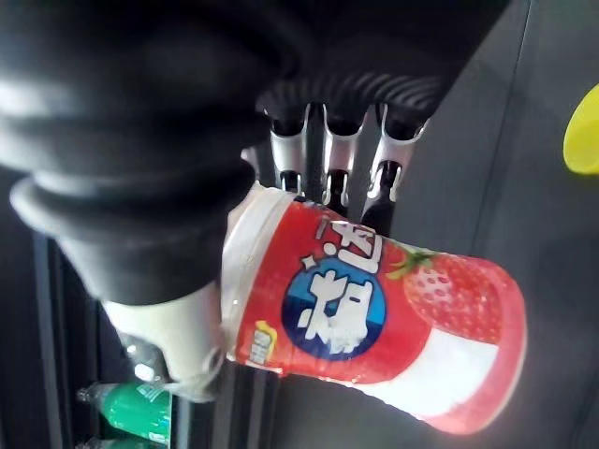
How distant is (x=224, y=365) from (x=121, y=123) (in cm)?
7.6

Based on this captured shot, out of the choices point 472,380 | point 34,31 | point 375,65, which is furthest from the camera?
point 472,380

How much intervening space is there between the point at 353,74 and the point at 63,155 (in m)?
0.061

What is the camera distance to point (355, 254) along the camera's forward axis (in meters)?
0.102

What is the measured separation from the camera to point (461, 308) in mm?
99

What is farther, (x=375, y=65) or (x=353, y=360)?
(x=353, y=360)

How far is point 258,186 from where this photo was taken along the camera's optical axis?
0.102 meters

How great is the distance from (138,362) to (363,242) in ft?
0.265

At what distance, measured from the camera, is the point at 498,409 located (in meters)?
0.093

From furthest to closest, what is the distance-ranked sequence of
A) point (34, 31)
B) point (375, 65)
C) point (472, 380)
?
point (472, 380) > point (375, 65) > point (34, 31)

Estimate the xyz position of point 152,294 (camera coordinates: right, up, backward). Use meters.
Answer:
(-0.032, -0.013, -0.064)

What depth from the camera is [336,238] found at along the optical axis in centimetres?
10.4

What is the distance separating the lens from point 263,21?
47 mm

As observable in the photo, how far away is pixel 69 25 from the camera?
0.113 ft

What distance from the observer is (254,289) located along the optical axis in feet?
0.310

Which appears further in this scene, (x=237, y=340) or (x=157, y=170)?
(x=237, y=340)

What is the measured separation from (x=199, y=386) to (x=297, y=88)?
0.089 metres

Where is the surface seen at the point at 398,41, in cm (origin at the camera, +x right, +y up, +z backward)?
(2.3, 4.1, -6.0)

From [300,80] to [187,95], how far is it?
3.4 cm

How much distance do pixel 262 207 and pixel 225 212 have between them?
1.65 inches

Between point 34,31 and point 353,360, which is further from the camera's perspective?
point 353,360

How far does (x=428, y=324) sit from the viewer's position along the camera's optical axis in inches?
3.81

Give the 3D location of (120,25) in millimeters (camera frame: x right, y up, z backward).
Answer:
(-22, 27, -36)
